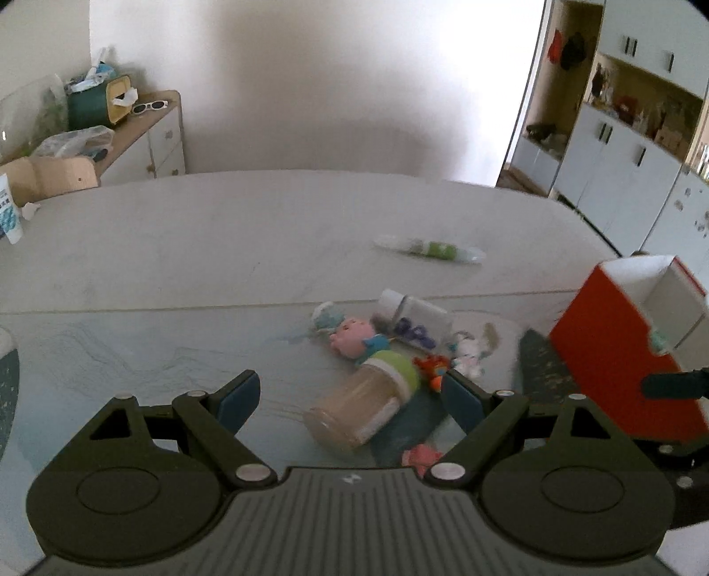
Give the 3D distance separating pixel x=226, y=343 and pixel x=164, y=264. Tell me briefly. About 145 mm.
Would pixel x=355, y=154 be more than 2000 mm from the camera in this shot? No
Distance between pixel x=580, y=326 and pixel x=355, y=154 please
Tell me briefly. Estimated: 1057 mm.
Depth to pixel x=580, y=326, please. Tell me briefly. It's about 275 mm away.
